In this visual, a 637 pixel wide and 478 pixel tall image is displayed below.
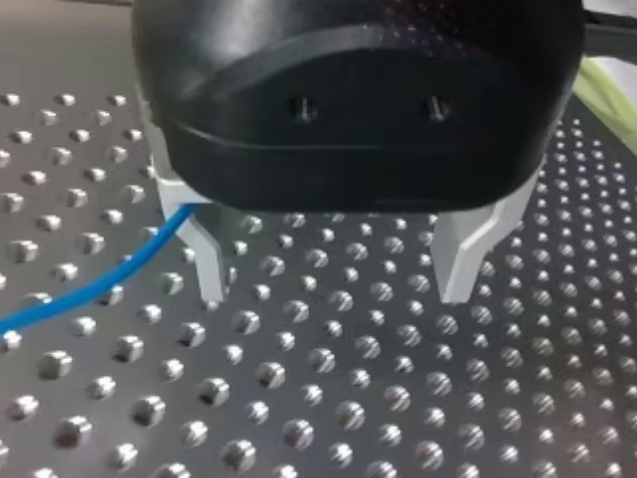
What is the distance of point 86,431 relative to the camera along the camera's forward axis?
0.504ft

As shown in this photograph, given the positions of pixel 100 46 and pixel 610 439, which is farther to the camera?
pixel 100 46

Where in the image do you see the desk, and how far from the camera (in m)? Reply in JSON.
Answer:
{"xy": [339, 399], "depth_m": 0.192}

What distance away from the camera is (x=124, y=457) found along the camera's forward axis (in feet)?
0.504

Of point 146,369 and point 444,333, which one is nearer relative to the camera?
point 146,369

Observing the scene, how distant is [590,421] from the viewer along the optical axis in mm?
232

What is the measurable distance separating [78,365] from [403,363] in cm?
10.8

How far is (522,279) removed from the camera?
27.1 centimetres

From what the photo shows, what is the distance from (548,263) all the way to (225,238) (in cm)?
15.8

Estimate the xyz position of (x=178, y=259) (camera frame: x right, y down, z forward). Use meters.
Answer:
(-0.047, 0.007, 0.202)

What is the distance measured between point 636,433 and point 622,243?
12.0 centimetres

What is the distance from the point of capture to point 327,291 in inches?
8.65

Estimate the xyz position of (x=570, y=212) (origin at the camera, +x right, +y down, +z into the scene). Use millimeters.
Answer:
(132, -14, 327)

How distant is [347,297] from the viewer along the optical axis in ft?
0.728

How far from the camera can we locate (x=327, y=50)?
0.071m

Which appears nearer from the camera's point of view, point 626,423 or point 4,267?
point 4,267

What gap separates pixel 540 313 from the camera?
0.261m

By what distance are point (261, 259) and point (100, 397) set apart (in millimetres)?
77
